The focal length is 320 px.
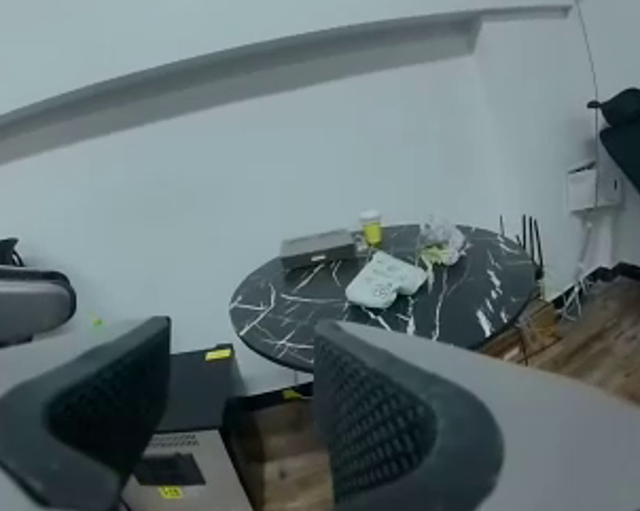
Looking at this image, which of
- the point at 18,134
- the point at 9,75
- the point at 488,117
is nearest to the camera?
the point at 9,75

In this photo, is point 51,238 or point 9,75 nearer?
point 9,75

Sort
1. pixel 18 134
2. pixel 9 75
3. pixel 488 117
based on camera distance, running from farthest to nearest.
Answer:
pixel 488 117, pixel 18 134, pixel 9 75

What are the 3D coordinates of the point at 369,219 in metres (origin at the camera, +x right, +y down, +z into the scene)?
(0.169, -0.118, 1.096)

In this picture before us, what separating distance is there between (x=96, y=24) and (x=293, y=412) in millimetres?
1727

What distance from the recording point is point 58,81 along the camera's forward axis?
0.737 meters

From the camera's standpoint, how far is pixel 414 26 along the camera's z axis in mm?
1147

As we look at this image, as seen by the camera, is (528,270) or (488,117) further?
(488,117)

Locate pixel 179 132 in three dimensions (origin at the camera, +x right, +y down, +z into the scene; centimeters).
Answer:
(-51.1, -43.9, 103.1)

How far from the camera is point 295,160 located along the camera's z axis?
1.172 meters

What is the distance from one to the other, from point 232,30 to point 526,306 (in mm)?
1097

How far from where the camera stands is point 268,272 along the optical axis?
1055 millimetres

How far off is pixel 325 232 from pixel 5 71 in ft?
4.538

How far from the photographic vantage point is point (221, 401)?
0.841 m

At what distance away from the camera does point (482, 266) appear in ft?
2.624

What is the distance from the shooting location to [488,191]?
1.439 m

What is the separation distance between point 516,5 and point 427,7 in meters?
0.501

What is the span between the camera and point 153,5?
0.747m

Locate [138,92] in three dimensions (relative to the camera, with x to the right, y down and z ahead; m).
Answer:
(-0.661, -0.586, 0.948)

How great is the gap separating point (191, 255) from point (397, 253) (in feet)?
2.414

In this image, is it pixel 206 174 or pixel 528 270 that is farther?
pixel 206 174

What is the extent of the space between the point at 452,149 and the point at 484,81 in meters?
0.356

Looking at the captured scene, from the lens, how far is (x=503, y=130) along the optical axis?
4.330 feet
